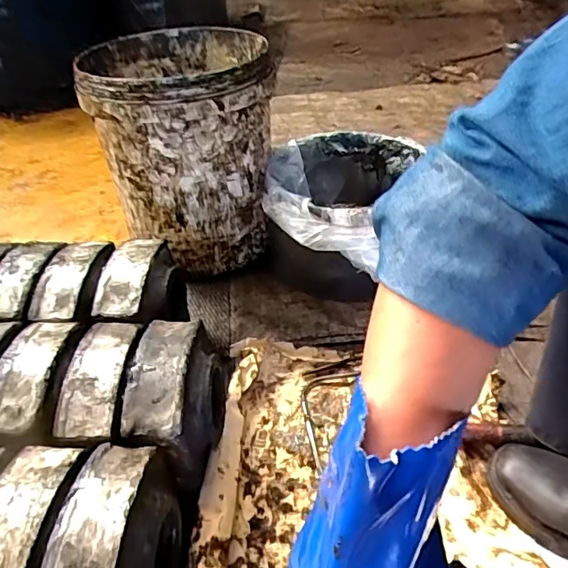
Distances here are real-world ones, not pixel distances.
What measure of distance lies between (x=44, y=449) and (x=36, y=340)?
13.9 cm

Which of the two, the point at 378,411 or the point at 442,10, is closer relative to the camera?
the point at 378,411

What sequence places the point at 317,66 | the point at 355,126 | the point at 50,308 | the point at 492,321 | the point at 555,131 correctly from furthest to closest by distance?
the point at 317,66 > the point at 355,126 > the point at 50,308 > the point at 492,321 > the point at 555,131

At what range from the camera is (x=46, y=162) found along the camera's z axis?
4.018 feet

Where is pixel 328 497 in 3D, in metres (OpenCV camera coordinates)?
(0.023, 0.111, 0.265)

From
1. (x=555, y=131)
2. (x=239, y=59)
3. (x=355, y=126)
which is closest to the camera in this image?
(x=555, y=131)

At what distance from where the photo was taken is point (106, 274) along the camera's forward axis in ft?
2.158

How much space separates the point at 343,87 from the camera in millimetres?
1383

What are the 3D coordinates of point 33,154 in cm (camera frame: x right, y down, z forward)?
(-60.9, -31.5, 124.1)

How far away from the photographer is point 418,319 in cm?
26.7

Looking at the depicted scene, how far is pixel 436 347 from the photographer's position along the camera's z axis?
265mm

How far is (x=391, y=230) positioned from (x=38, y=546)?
37.6 cm

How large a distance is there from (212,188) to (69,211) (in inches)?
17.57

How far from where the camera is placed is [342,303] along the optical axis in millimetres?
849

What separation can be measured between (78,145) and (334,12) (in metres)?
0.952

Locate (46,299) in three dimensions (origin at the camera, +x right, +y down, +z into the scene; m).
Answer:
(-0.298, 0.019, 0.639)

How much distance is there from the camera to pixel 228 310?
0.835m

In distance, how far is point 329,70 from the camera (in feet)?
4.741

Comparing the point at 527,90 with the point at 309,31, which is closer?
the point at 527,90

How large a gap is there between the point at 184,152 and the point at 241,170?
0.097m

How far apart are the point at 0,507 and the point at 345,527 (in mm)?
349

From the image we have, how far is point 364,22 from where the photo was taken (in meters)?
1.600

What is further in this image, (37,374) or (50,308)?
(50,308)
